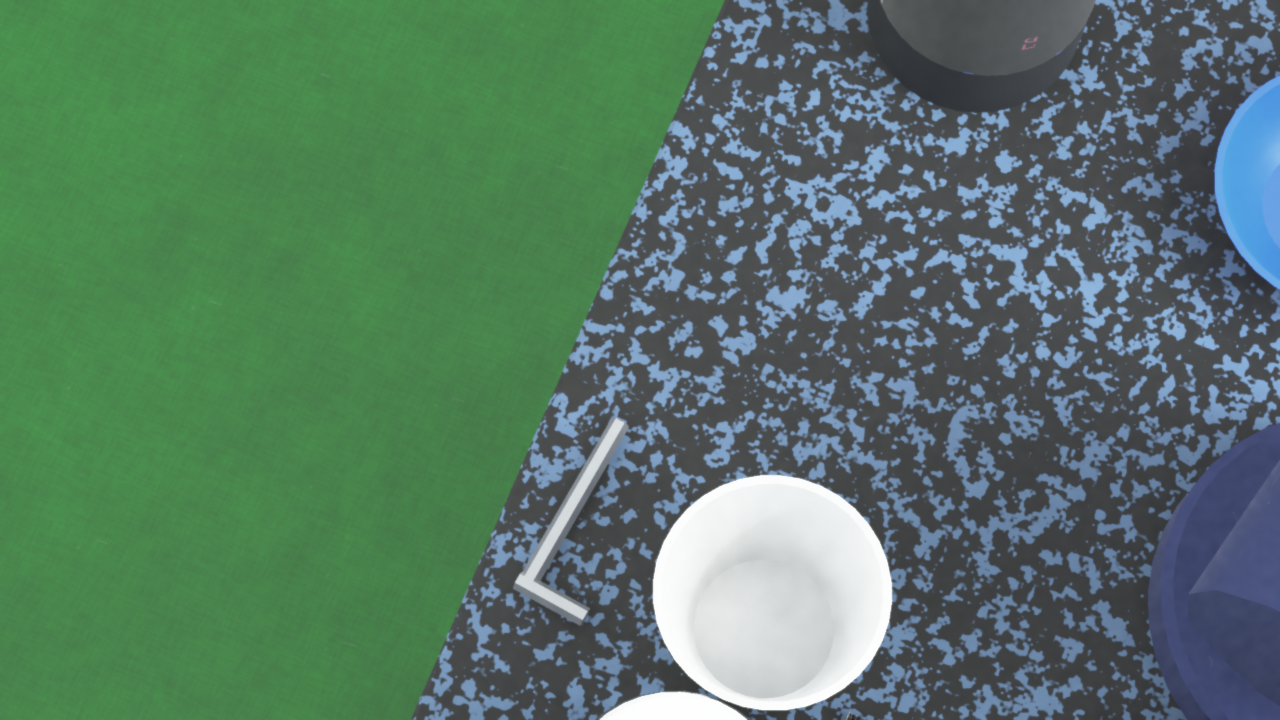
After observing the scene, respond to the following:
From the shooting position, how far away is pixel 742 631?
3.450ft

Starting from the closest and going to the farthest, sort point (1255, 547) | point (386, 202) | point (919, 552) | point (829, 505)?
1. point (1255, 547)
2. point (829, 505)
3. point (919, 552)
4. point (386, 202)

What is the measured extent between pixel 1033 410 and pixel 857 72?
0.513ft

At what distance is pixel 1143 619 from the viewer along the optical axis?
1057 mm

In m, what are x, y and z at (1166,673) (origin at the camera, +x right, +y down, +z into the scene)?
(0.198, 0.118, 1.040)

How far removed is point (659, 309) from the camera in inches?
42.96

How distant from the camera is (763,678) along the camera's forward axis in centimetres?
104.7

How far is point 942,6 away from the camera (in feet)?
3.373

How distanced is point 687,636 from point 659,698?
0.307 feet

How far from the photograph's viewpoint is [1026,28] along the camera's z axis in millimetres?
1032

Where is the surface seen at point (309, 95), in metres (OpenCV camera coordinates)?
(-0.216, -0.173, 1.799)

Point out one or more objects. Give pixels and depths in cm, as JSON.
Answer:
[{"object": "hex key", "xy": [564, 524], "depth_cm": 106.0}]

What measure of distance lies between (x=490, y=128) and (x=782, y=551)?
79.1 cm

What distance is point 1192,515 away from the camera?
103.2 centimetres

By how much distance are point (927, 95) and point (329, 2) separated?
0.787 m

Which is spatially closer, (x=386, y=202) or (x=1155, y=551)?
(x=1155, y=551)

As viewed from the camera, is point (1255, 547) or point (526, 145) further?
point (526, 145)

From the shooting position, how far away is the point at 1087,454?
3.526ft
